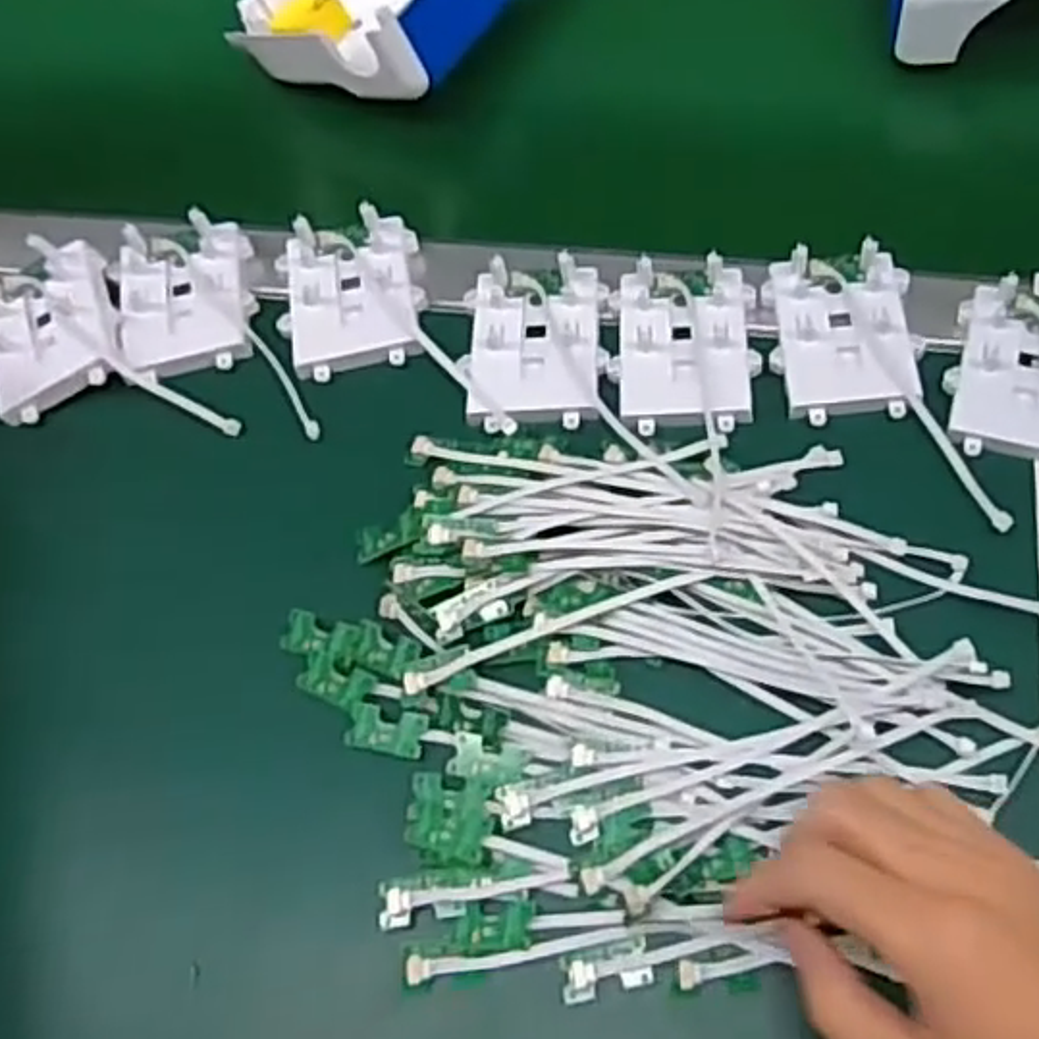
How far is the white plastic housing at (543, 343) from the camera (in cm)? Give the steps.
Endpoints: (565, 252), (565, 428)
Actual size ≈ 8.4 cm
Size in the image = 428 - 252 = 176 px
Focal length ≈ 1110 px
Distance from the camera = focal length · actual size / size in the image = 1110 · 8.4 / 176 = 53.0 cm
